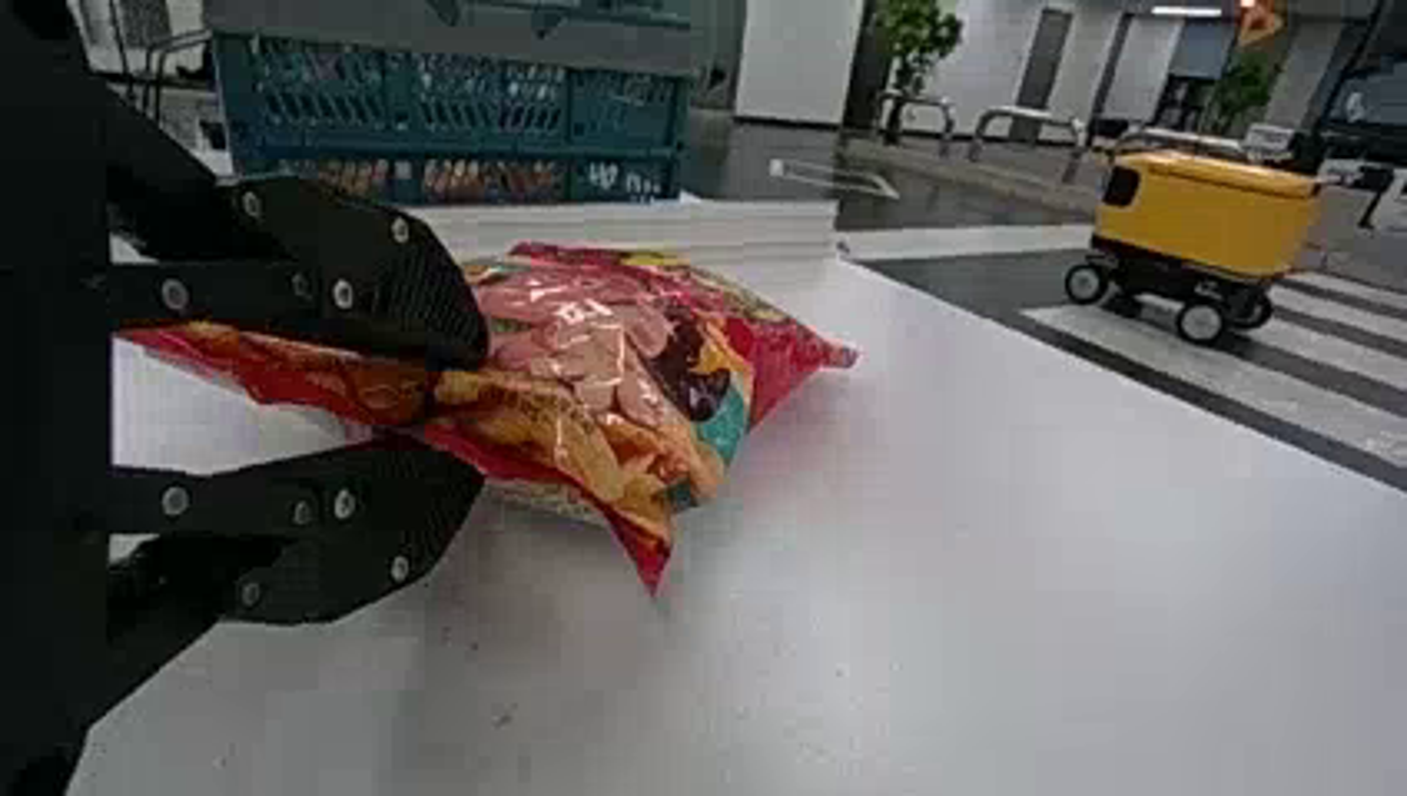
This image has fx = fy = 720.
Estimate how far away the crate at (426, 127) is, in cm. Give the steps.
Actual size ≈ 28.5 cm
Edges: (228, 109), (680, 150)
Size in pixels = √((680 − 228)² + (150 − 109)²) = 454 px
Distance = focal length × actual size ÷ size in pixels = 720 × 28.5 ÷ 454 = 45.2 cm
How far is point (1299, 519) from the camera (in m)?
0.289
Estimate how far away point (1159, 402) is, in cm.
38.4
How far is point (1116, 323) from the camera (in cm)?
324.6
